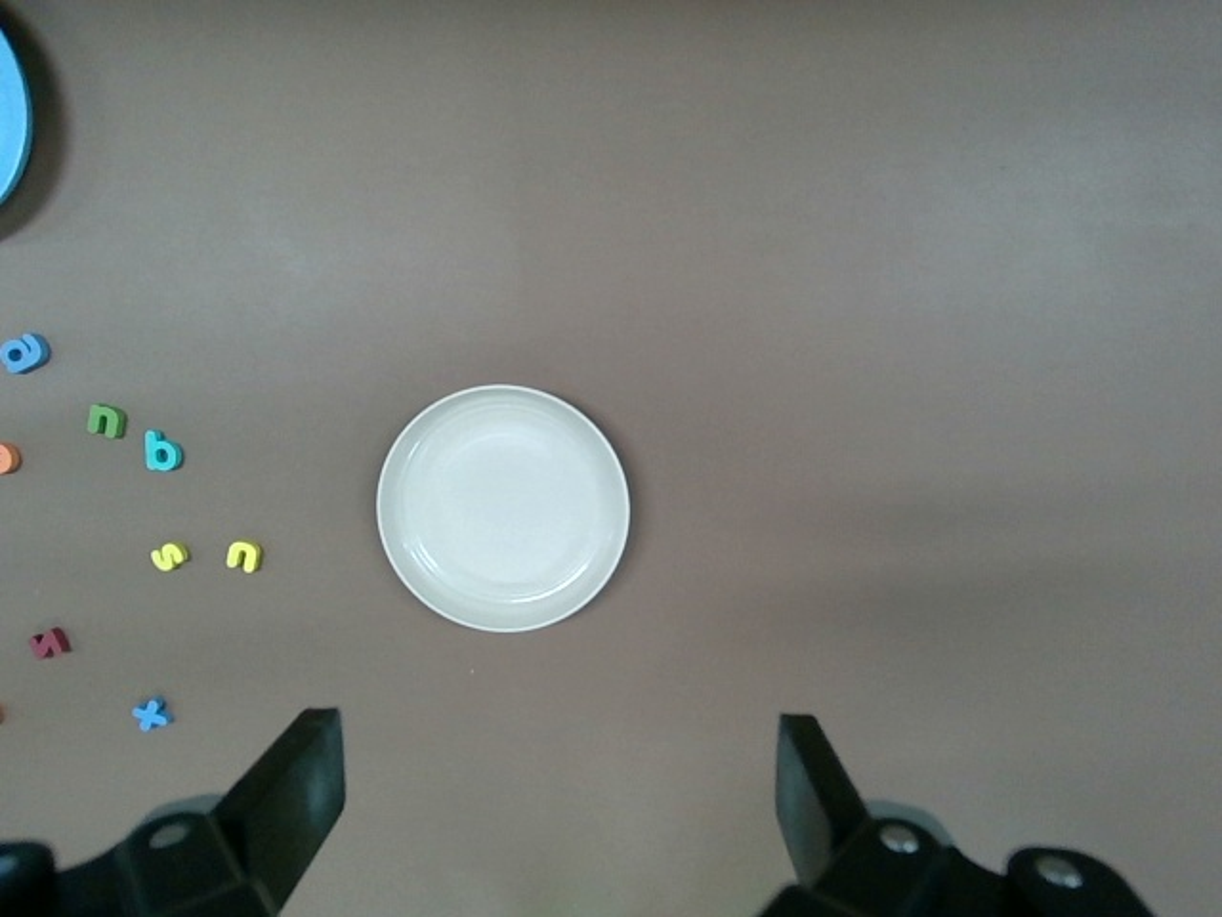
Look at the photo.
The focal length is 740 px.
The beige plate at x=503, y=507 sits 60.0 centimetres from the camera.
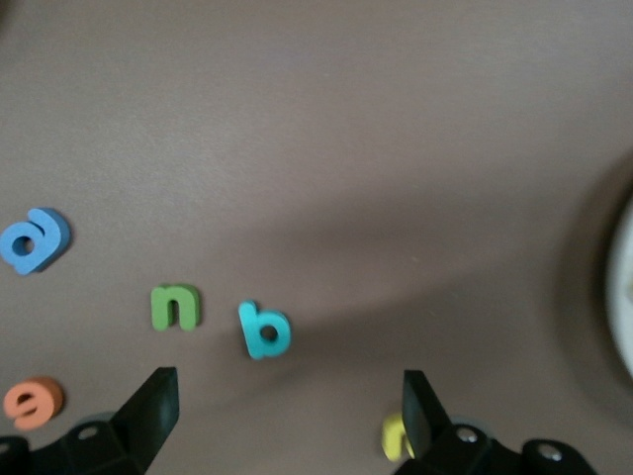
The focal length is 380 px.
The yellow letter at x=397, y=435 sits 22.1 centimetres from the camera.
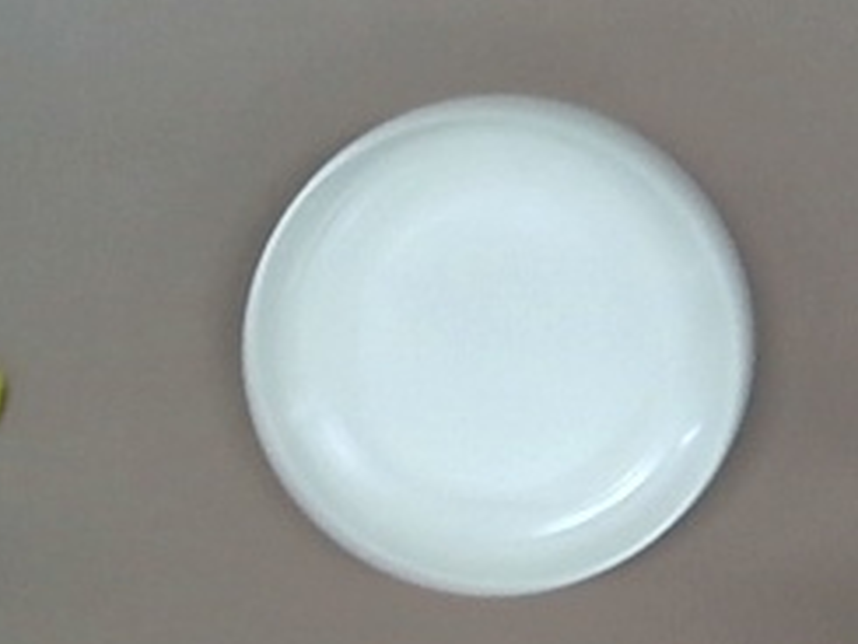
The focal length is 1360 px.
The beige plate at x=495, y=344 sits 55.7 centimetres from the camera.
